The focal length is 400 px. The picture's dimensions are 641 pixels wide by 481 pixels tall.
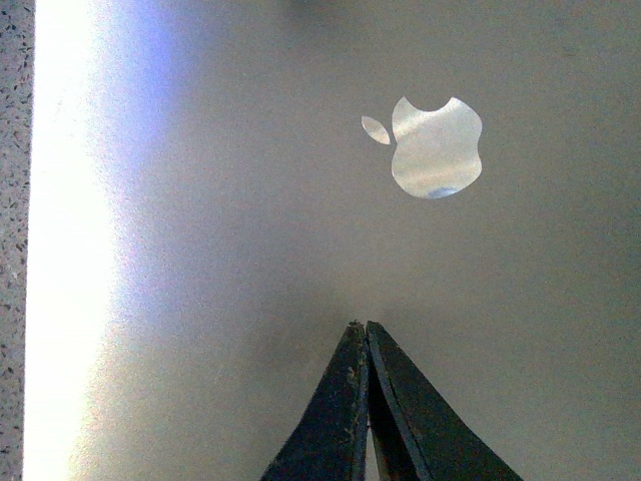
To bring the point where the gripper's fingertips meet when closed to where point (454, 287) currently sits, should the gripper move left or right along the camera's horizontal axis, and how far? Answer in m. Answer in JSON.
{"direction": "right", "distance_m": 0.031}

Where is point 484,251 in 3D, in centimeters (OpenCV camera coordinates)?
(4.8, 0.2, 11.6)

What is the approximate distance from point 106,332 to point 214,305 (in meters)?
0.030

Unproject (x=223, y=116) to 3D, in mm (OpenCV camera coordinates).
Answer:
(-28, -37, 113)

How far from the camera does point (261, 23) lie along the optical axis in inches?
4.54

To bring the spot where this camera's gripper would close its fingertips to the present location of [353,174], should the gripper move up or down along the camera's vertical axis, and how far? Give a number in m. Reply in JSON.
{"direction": "up", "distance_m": 0.043}

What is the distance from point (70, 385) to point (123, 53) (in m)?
0.095

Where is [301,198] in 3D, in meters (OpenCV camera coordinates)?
(-0.006, -0.013, 0.114)

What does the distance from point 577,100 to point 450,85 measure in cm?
4.3

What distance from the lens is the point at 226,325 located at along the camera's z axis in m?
0.109

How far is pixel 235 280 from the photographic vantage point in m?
0.111

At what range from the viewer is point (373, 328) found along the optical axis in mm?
94

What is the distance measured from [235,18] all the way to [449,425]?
4.60 inches

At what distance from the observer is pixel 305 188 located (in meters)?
0.114

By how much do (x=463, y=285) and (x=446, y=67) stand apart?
0.217 ft

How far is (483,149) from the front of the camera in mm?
120

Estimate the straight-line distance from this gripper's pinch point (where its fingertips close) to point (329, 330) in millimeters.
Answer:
13

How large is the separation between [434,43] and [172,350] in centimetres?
11.8

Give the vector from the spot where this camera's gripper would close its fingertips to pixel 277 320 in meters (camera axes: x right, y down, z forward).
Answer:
(-0.020, -0.002, 0.011)

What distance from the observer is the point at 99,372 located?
0.107 meters

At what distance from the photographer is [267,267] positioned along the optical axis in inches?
4.40

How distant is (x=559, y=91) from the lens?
125mm
